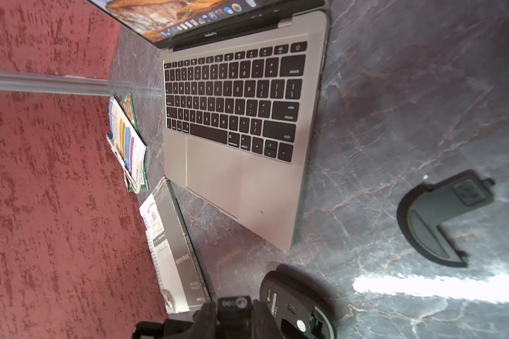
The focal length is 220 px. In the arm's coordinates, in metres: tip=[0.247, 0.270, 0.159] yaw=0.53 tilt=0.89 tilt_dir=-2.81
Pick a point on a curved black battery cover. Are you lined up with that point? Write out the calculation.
Curved black battery cover: at (432, 204)
Going straight down, the gripper lands at: (232, 315)
Error right in the picture: about 0.035 m
Error up in the picture: about 0.021 m
Picture right, in the arm's axes = (cos(yaw), sin(yaw)) = (cos(0.53), sin(0.53)) = (0.863, 0.506)
Picture up, in the arm's axes = (-sin(yaw), cos(yaw)) = (-0.506, 0.863)
Move = error right * picture right + error up * picture up = 0.035 * (0.863, 0.506) + 0.021 * (-0.506, 0.863) = (0.020, 0.036) m
Goal = tip + move = (0.247, 0.270) + (0.020, 0.036) = (0.267, 0.306) m
Length of the move = sqrt(0.020^2 + 0.036^2) = 0.041 m
Lined up (within 0.02 m)? 0.041 >= 0.02, so no
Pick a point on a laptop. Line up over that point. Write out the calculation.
Laptop: at (243, 48)
Going straight down, the gripper lands at: (232, 315)
Error right in the picture: about -0.149 m (as if seen from straight overhead; perspective puts the point's pixel right of the landing spot)
Error up in the picture: about 0.141 m
Picture right, in the arm's axes = (cos(yaw), sin(yaw)) = (cos(0.53), sin(0.53)) = (0.863, 0.506)
Picture up, in the arm's axes = (-sin(yaw), cos(yaw)) = (-0.506, 0.863)
Move = error right * picture right + error up * picture up = -0.149 * (0.863, 0.506) + 0.141 * (-0.506, 0.863) = (-0.200, 0.046) m
Goal = tip + move = (0.247, 0.270) + (-0.200, 0.046) = (0.047, 0.316) m
Length of the move = sqrt((-0.200)^2 + 0.046^2) = 0.205 m
Lined up already (within 0.02 m)? 0.205 >= 0.02, so no
